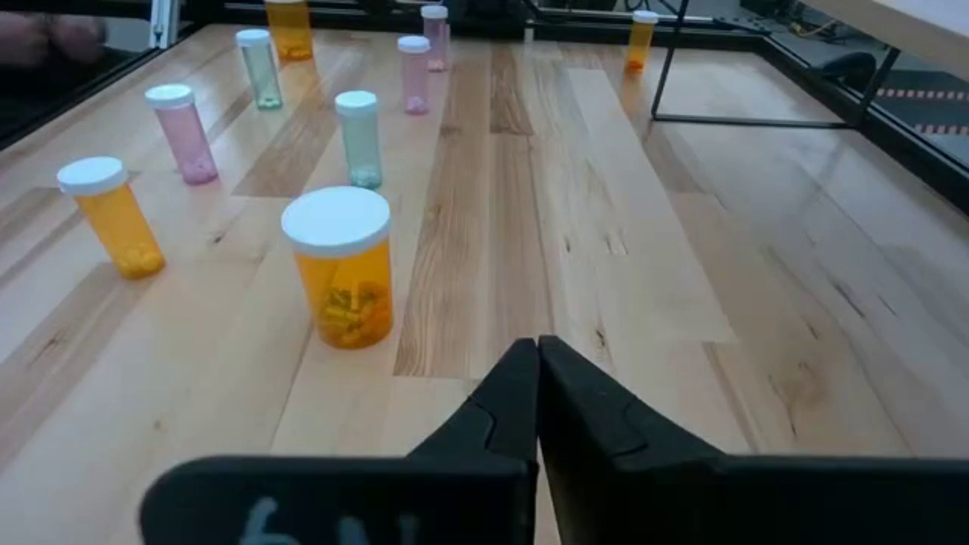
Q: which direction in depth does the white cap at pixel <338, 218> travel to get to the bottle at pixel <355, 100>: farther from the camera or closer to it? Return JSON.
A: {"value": "farther"}
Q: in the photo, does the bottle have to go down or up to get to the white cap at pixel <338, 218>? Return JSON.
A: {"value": "down"}
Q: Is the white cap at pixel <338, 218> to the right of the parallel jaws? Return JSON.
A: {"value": false}
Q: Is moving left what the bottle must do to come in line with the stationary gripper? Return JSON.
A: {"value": false}
